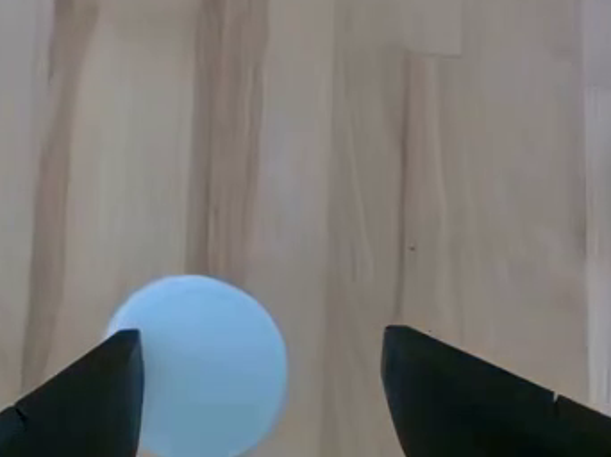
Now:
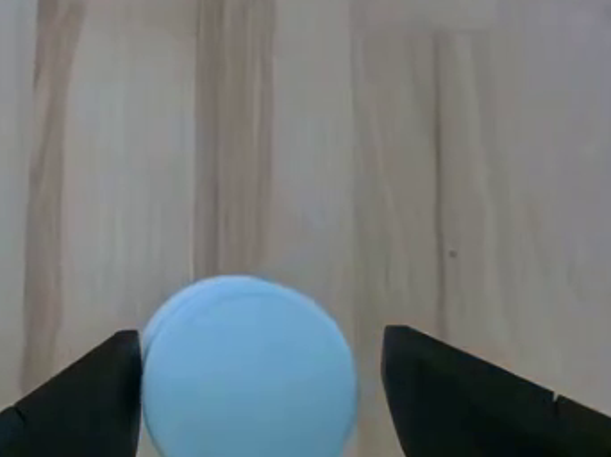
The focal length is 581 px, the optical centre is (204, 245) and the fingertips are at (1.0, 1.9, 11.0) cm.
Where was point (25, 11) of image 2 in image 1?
[42, 11]
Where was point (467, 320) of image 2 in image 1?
[421, 308]
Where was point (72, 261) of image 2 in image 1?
[74, 245]
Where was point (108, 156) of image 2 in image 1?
[112, 151]
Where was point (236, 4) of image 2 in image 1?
[234, 16]
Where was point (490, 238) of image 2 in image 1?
[445, 237]
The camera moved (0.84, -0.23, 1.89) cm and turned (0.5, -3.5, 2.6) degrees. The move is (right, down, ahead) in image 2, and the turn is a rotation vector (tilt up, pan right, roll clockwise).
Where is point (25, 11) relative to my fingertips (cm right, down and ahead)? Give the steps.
Same point in image 1: (42, 11)
Lens distortion: small
With the camera's turn undone = (42, 11) rotated by (-0.5, 3.5, -2.6) degrees = (70, 27)
Disparity in x = 70 - 25 = 45 px
Pixels from centre = 70 - 204 = -134 px
Depth = (focal length × move right - pixels from centre × move ahead) / disparity = (581 × 0.84 - (-134) × 1.89) / 45 = (488.04 - (-253.26)) / 45 = 741.3 / 45 = 16.5 cm
Right of the camera = (x - centre x) × depth / focal length = (25 - 204) × 16.5 / 581 = -5.1 cm
Down from the camera = (y - centre y) × depth / focal length = (11 - 245) × 16.5 / 581 = -6.6 cm
From the fingertips = (right, down, depth) - fingertips = (-5.1, -6.6, 16.5) - (1.0, 1.9, 11.0) = (-6.1, -8.5, 5.5) cm
Is that point where the fingertips would close? no
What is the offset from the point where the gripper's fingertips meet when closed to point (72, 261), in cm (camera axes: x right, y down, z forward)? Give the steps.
Same point in image 1: (74, 245)
Lens distortion: small
With the camera's turn undone = (74, 245) rotated by (-0.5, 3.5, -2.6) degrees = (111, 255)
Disparity in x = 111 - 72 = 39 px
Pixels from centre = 111 - 204 = -93 px
Depth = (focal length × move right - pixels from centre × move ahead) / disparity = (581 × 0.84 - (-93) × 1.89) / 39 = (488.04 - (-175.77)) / 39 = 663.81 / 39 = 17.0 cm
Right of the camera = (x - centre x) × depth / focal length = (72 - 204) × 17.0 / 581 = -3.9 cm
Down from the camera = (y - centre y) × depth / focal length = (261 - 245) × 17.0 / 581 = 0.5 cm
From the fingertips = (right, down, depth) - fingertips = (-3.9, 0.5, 17.0) - (1.0, 1.9, 11.0) = (-4.9, -1.4, 6.0) cm
Is that point where the fingertips would close? no
